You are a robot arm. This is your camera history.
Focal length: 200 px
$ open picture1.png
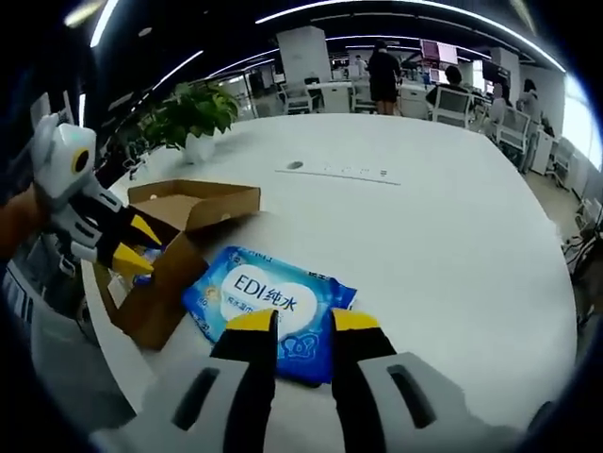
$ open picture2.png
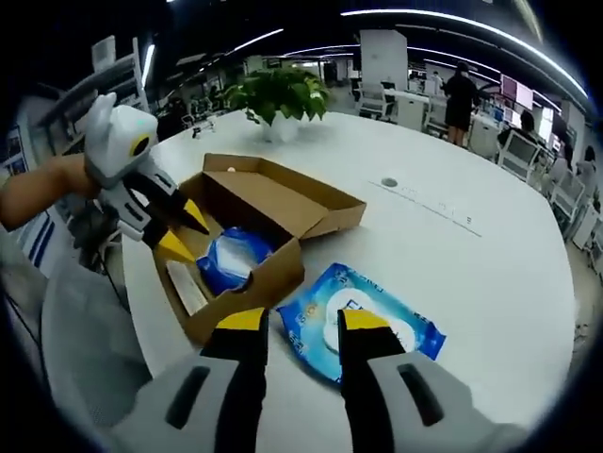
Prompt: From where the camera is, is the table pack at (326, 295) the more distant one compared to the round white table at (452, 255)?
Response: no

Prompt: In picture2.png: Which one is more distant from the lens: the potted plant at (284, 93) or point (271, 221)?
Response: the potted plant at (284, 93)

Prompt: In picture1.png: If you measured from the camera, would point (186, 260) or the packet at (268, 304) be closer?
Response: the packet at (268, 304)

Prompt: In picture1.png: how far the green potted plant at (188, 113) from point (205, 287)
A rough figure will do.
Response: 614 mm

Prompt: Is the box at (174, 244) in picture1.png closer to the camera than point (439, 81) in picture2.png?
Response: yes

